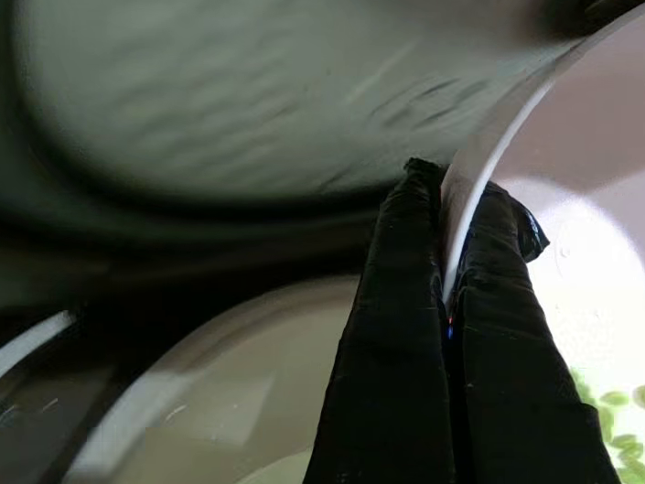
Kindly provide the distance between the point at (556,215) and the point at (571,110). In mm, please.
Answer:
30 mm
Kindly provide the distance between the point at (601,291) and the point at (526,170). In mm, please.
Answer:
45 mm
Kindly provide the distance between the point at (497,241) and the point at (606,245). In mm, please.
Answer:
84 mm
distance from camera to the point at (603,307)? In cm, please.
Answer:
17.5 cm
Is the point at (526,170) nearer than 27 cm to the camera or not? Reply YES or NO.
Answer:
YES
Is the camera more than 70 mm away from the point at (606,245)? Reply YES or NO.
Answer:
YES
